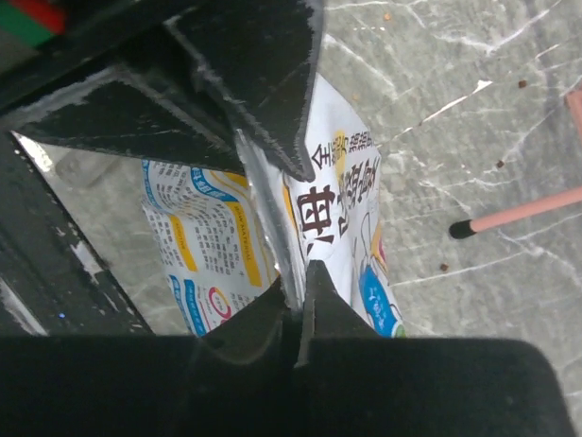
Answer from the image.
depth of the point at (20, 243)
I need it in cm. Roughly 32.9 cm from the viewpoint.
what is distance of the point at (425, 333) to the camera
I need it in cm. I'd estimate 47.5 cm.
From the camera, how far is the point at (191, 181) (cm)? Approximately 18.3 cm.
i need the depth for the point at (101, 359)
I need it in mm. It's roughly 33 mm from the lens.
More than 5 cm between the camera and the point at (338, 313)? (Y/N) Y
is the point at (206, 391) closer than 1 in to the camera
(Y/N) N
